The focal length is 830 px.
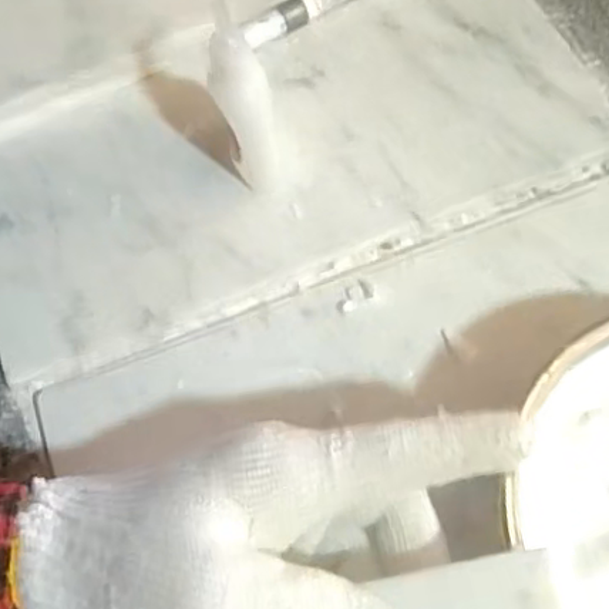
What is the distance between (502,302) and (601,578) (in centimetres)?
12.7

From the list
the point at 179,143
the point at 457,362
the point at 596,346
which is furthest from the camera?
the point at 179,143

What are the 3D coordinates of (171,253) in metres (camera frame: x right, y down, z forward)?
(-0.059, -0.023, 0.373)

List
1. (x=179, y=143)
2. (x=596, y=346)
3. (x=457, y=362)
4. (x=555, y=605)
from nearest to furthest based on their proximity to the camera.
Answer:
(x=555, y=605)
(x=596, y=346)
(x=457, y=362)
(x=179, y=143)

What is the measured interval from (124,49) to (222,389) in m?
0.173

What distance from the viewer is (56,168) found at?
1.294ft

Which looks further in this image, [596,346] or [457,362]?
[457,362]

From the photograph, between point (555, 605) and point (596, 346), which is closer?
point (555, 605)

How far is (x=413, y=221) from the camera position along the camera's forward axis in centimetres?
38.0

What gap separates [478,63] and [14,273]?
0.805ft

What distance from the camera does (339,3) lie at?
0.428 meters

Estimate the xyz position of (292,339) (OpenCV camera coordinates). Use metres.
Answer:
(-0.005, 0.015, 0.358)

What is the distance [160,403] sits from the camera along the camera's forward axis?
1.130ft

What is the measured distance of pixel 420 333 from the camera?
1.154ft

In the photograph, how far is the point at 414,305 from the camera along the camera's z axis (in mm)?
359

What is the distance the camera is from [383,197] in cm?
38.4

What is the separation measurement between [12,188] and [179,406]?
0.456ft

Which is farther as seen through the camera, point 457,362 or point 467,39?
point 467,39

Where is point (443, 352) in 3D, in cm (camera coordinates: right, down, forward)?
(5.8, 1.9, 34.4)

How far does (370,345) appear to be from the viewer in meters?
0.353

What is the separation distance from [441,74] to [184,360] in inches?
7.54

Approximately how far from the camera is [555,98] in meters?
0.405

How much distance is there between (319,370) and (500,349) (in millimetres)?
75
